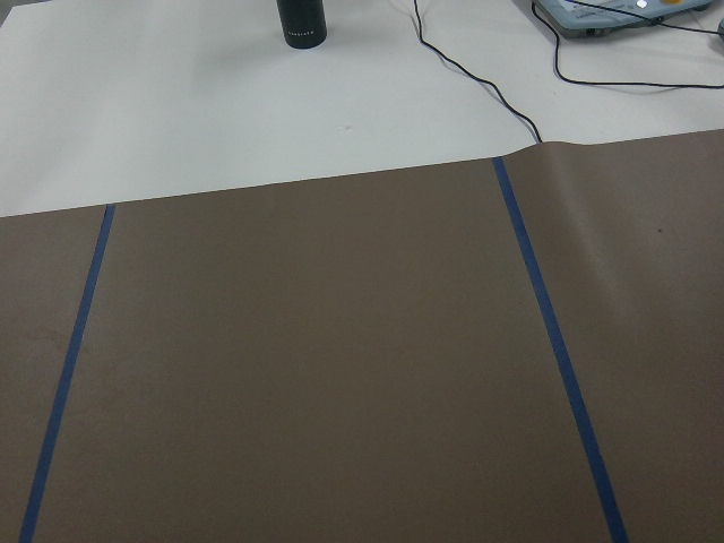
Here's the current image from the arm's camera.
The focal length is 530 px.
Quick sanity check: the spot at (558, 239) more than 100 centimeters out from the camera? nope
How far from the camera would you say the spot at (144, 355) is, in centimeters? approximately 44.2 centimeters
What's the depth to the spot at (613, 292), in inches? approximately 17.1 inches
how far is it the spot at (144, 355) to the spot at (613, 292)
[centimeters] approximately 39.5 centimeters
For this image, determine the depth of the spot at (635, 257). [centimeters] approximately 45.3 centimeters
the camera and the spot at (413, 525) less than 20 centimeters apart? nope
